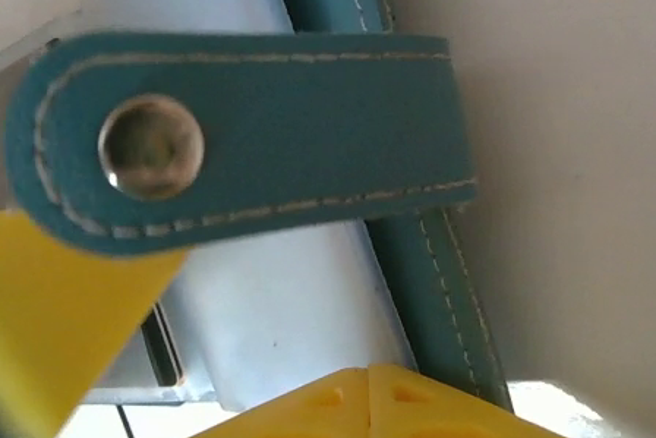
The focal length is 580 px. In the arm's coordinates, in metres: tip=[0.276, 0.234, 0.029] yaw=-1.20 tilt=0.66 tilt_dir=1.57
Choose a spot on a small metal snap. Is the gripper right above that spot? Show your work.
Small metal snap: pixel (150, 142)
Where the gripper would land: (427, 350)
Gap right in the picture ≈ 0.002 m
Gap up in the picture ≈ 0.046 m
Picture right, in the arm's axes = (cos(yaw), sin(yaw)) = (cos(-1.20), sin(-1.20)) = (0.362, -0.932)
Picture up, in the arm's axes = (-sin(yaw), cos(yaw)) = (0.932, 0.362)
Move = gap right × picture right + gap up × picture up = 0.002 × (0.362, -0.932) + 0.046 × (0.932, 0.362) = (0.044, 0.015) m
Goal = tip + move = (0.276, 0.234) + (0.044, 0.015) = (0.320, 0.249) m
Length of the move = √(0.044² + 0.015²) = 0.046 m
Lined up (within 0.02 m)? 0.046 ≥ 0.02, so no
